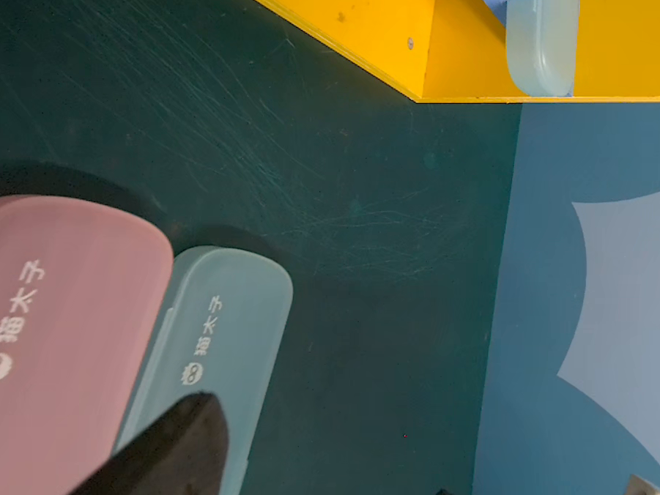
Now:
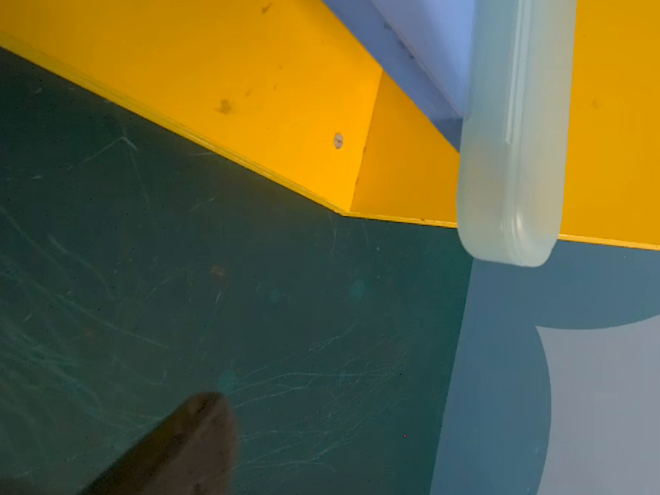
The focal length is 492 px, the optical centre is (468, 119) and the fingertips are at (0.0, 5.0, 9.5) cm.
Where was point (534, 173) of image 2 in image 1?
[553, 31]
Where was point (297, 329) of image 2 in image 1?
[393, 180]
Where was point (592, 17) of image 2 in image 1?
out of view
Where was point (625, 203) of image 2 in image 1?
[625, 68]
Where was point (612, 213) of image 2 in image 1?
[615, 77]
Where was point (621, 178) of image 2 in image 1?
[622, 51]
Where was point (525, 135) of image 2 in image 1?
[546, 6]
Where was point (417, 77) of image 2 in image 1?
out of view
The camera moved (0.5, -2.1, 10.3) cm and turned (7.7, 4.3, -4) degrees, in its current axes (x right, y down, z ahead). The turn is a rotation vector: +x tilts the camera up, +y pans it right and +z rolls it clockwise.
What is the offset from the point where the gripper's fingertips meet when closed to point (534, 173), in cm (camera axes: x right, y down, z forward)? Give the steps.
Match in image 1: (553, 31)
Lens distortion: small, but non-square pixels can throw off triangulation
Depth ≈ 15.9 cm
Right of the camera = (x - centre x) · depth / focal length = (534 - 468) · 15.9 / 492 = 2.1 cm
Down from the camera = (y - centre y) · depth / focal length = (173 - 119) · 15.9 / 492 = 1.7 cm
From the fingertips = (right, down, depth) - fingertips = (2.1, 1.7, 15.9) - (0.0, 5.0, 9.5) = (2.1, -3.3, 6.4) cm
Between the fingers? no
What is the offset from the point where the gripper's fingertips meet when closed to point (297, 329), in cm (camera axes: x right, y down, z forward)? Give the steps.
Match in image 1: (393, 180)
Lens distortion: small, but non-square pixels can throw off triangulation
Depth ≈ 29.9 cm
Right of the camera ≈ -10.3 cm
Down from the camera ≈ 11.8 cm
From the fingertips = (right, down, depth) - fingertips = (-10.3, 11.8, 29.9) - (0.0, 5.0, 9.5) = (-10.3, 6.8, 20.4) cm
Between the fingers? no
